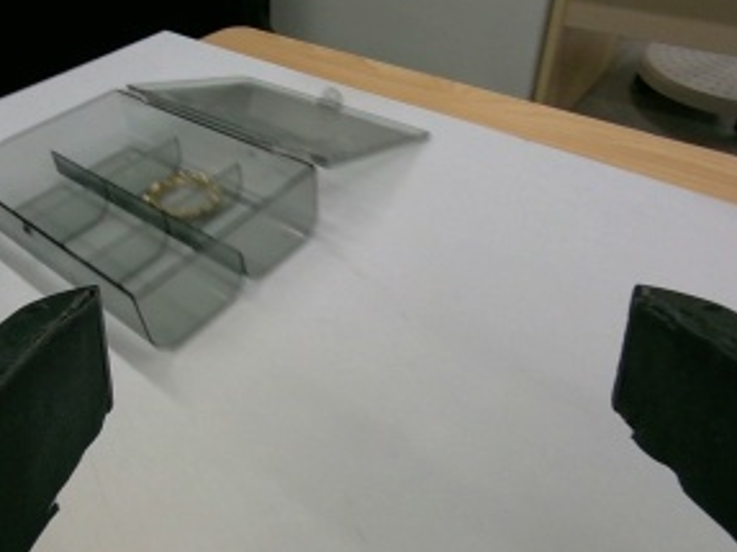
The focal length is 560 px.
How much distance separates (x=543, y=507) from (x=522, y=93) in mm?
1469

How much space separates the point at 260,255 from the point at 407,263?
0.259 feet

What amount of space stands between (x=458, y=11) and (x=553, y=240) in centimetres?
132.3

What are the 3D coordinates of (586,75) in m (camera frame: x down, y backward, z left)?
(-0.596, -1.719, -0.643)

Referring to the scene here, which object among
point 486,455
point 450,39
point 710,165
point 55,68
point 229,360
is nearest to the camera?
point 486,455

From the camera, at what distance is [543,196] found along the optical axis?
35.1cm

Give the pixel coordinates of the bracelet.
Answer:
(186, 191)

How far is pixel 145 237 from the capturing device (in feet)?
1.03

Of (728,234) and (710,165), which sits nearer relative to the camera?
(728,234)

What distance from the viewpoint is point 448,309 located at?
28.1cm

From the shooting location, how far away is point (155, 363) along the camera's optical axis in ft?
0.83

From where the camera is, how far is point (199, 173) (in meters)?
0.36

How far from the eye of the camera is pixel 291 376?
24.9 centimetres

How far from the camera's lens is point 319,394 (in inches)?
9.56

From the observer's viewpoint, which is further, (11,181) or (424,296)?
(11,181)

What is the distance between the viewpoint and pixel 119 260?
0.990 ft

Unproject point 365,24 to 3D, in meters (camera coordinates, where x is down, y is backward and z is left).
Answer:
(-0.725, -1.602, 0.010)

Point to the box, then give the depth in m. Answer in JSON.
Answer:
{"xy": [134, 214], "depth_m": 0.326}

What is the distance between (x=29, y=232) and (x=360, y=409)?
0.630 ft
